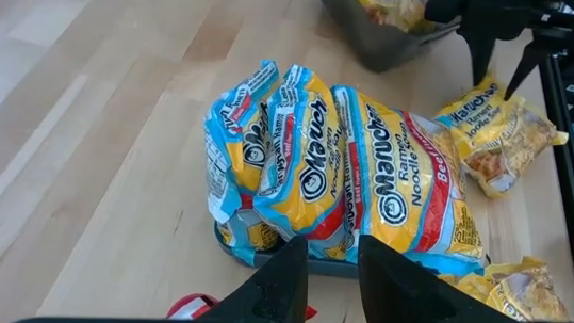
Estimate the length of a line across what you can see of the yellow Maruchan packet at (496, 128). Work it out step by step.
Actual size ~ 10.5 cm
Edge pixels: (467, 93), (527, 165)
Apparent size = sqrt((527 - 467)**2 + (165 - 93)**2) = 94 px
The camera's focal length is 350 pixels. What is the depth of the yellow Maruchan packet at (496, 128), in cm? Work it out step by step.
Depth = focal length * actual size / apparent size = 350 * 10.5 / 94 = 39.1 cm
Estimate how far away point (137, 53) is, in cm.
40.4
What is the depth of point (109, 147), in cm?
34.1
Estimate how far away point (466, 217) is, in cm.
24.6
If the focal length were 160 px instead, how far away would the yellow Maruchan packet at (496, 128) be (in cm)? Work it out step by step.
Depth = focal length * actual size / apparent size = 160 * 10.5 / 94 = 17.9 cm
